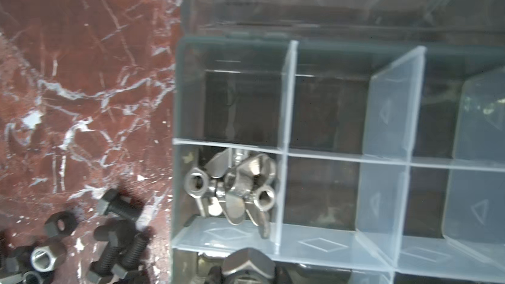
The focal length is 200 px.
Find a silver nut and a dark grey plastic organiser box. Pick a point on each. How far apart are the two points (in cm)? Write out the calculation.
Silver nut: pixel (48, 255), depth ~ 20.0 cm
Dark grey plastic organiser box: pixel (378, 80), depth ~ 16.0 cm
Offset across the image ~ 33.2 cm
Depth offset = 20.0 - 16.0 = 4.0 cm
Straight-line distance = sqrt(offset across the image**2 + depth offset**2) = sqrt(33.2**2 + 4.0**2) = 33.4 cm
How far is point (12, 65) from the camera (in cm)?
19.4
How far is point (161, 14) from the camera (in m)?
0.180
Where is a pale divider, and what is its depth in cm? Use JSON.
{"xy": [394, 93], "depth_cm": 13.8}
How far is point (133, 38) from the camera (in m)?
0.184
